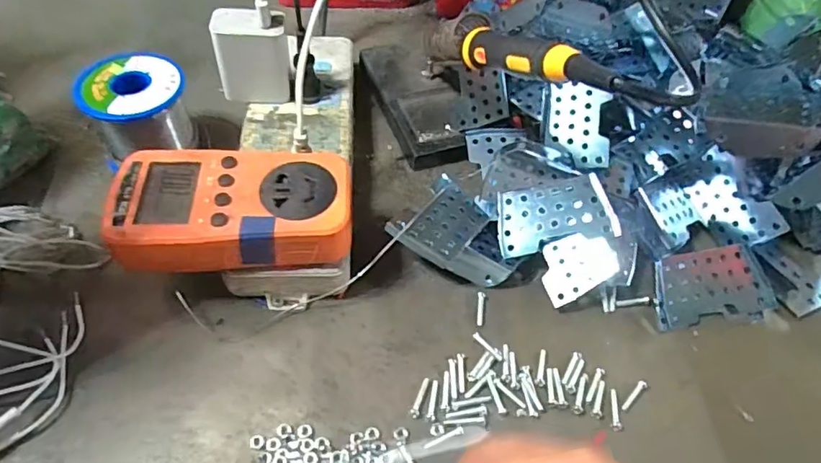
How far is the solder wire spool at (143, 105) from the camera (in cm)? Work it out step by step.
Endpoints: (75, 105), (184, 73)
True size ~ 7.9 cm
Size in the image = sqrt((184 - 75)**2 + (105 - 73)**2) = 114 px
Focal length ~ 540 px
Distance = focal length * true size / size in the image = 540 * 7.9 / 114 = 37.4 cm
